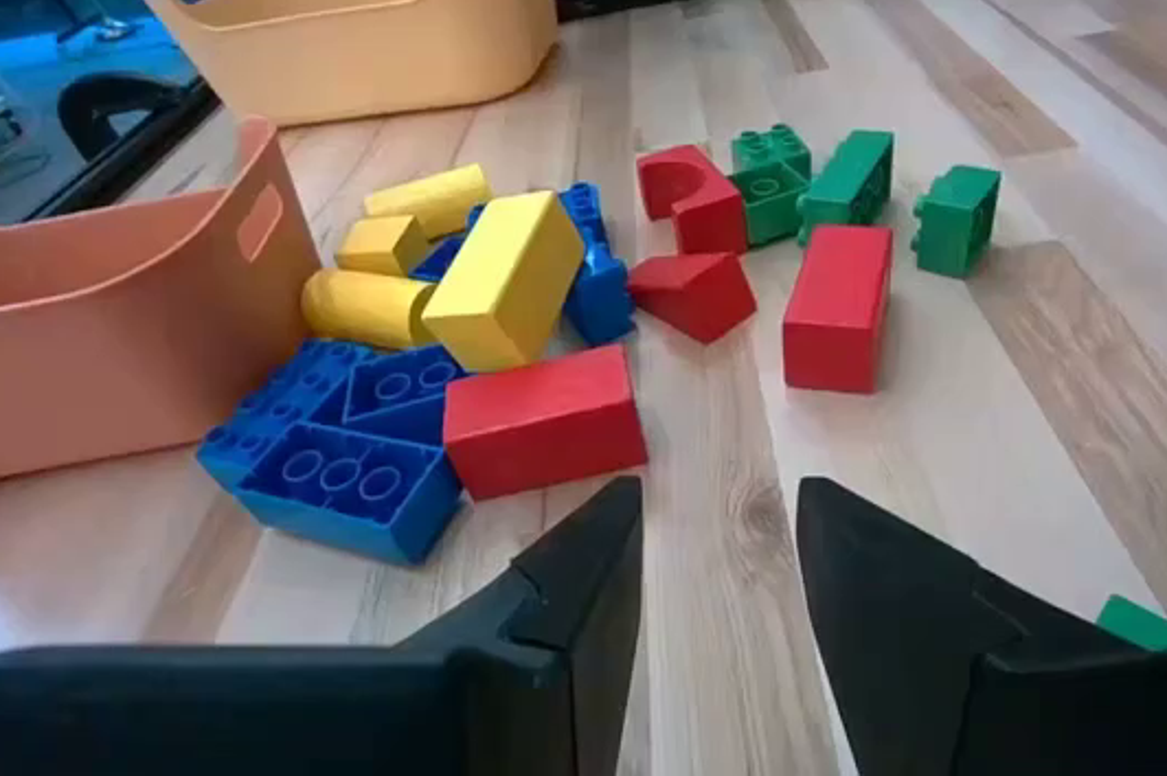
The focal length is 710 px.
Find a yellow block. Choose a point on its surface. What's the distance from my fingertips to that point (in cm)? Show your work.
Where the fingertips would meet: at (726, 512), depth ≈ 11.0 cm
Yellow block: at (501, 292), depth ≈ 22.8 cm
Forward = object depth - fingertip depth = 22.8 - 11.0 = 11.8 cm
Right of the fingertips ≈ -6.1 cm
Down from the fingertips ≈ -5.0 cm
Straight-line distance = sqrt(forward^2 + right^2 + down^2) = sqrt(11.8^2 + (-6.1)^2 + (-5.0)^2) = 14.2 cm
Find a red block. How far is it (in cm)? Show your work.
Pixel: (545, 428)
Opposite edges: (447, 445), (633, 403)
Apparent size = sqrt((633 - 447)^2 + (445 - 403)^2) = 191 px
Physical size ≈ 5.9 cm
Depth = focal length * physical size / apparent size = 710 * 5.9 / 191 = 21.9 cm
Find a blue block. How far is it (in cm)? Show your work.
Pixel: (349, 489)
Opposite edges: (250, 471), (455, 512)
Apparent size = sqrt((455 - 250)^2 + (512 - 471)^2) = 209 px
Physical size ≈ 6.9 cm
Depth = focal length * physical size / apparent size = 710 * 6.9 / 209 = 23.4 cm
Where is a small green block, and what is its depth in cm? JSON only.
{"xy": [773, 185], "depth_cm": 32.4}
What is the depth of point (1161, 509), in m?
0.196
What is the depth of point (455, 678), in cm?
3.5
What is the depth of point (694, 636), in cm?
19.1
